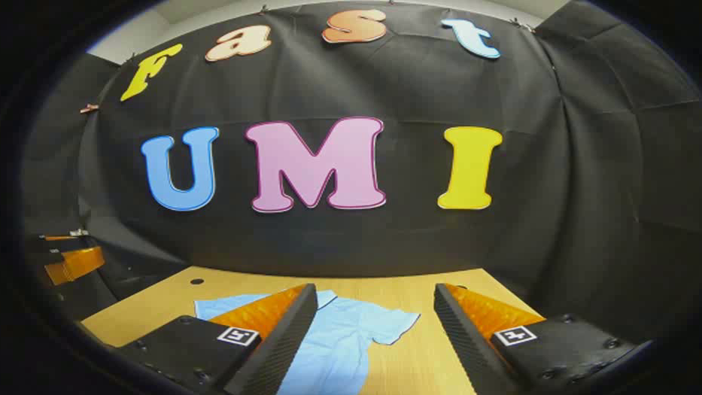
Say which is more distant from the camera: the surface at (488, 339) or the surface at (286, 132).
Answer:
surface at (286, 132)
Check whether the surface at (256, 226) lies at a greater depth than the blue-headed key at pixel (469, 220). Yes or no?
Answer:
no blue-headed key in this image
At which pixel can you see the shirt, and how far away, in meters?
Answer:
(336, 352), 0.36 m
